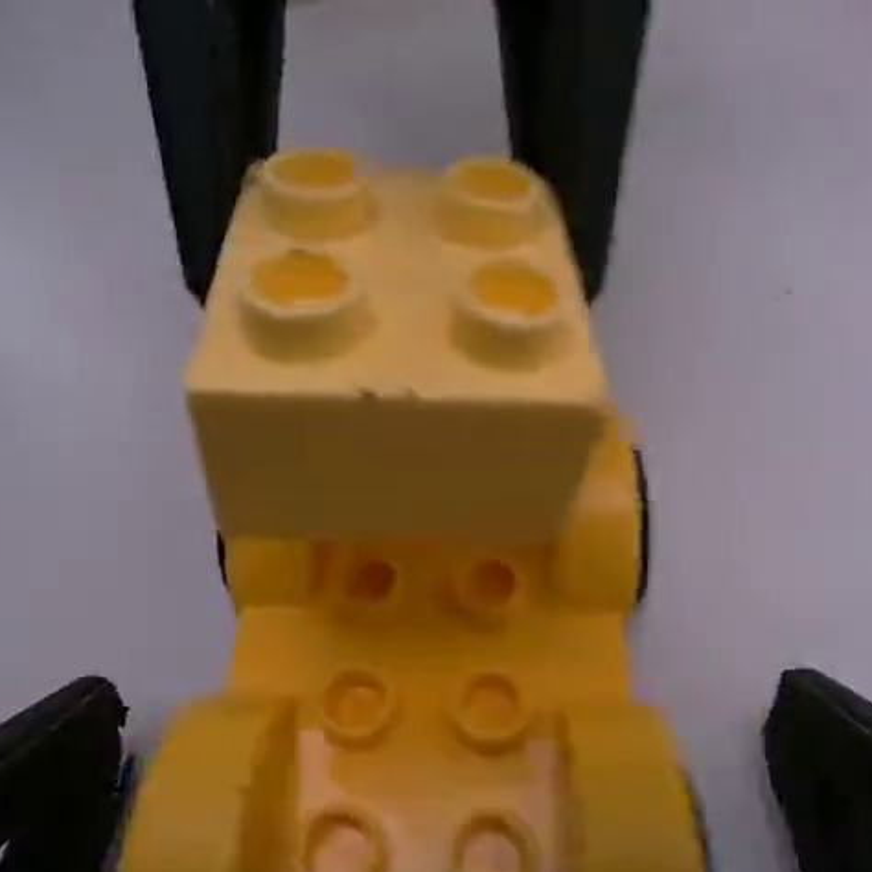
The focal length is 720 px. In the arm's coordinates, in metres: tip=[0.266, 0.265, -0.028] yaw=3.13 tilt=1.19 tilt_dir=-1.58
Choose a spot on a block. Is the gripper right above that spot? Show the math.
Block: pixel (394, 451)
Going straight down, the gripper lands at: (449, 714)
Error right in the picture ≈ -0.003 m
Error up in the picture ≈ 0.001 m
Picture right, in the arm's axes = (cos(yaw), sin(yaw)) = (cos(3.13), sin(3.13)) = (-1.000, 0.012)
Picture up, in the arm's axes = (-sin(yaw), cos(yaw)) = (-0.012, -1.000)
Move = error right × picture right + error up × picture up = -0.003 × (-1.000, 0.012) + 0.001 × (-0.012, -1.000) = (0.003, -0.001) m
Target = tip + move = (0.266, 0.265) + (0.003, -0.001) = (0.269, 0.264) m
Distance to move = √(0.003² + (-0.001)²) = 0.003 m
Lined up (within 0.02 m)? 0.003 < 0.02, so yes
